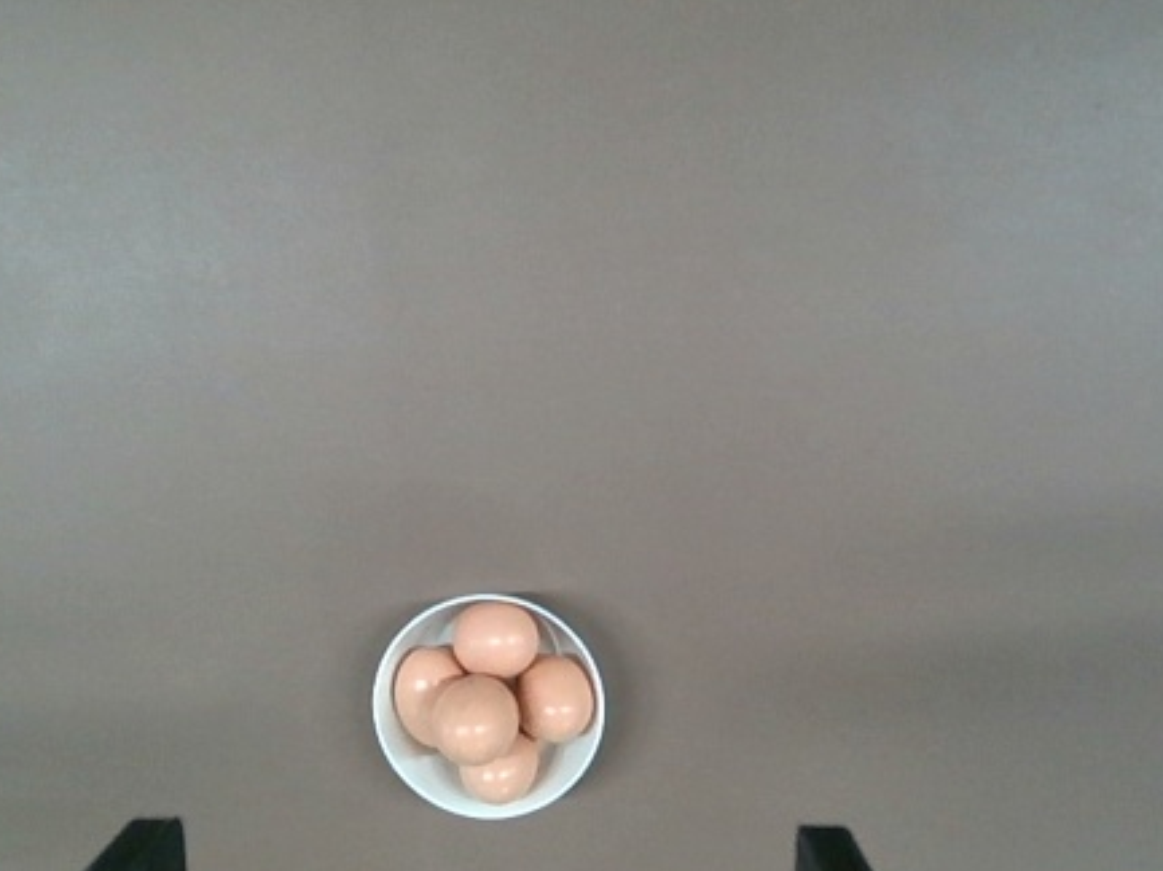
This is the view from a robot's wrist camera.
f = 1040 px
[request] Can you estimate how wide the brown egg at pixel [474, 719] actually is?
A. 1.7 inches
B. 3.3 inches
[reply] A. 1.7 inches
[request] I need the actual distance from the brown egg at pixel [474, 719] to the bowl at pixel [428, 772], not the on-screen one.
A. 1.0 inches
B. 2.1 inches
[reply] B. 2.1 inches
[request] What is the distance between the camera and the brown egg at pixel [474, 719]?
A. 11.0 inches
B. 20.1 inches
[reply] B. 20.1 inches
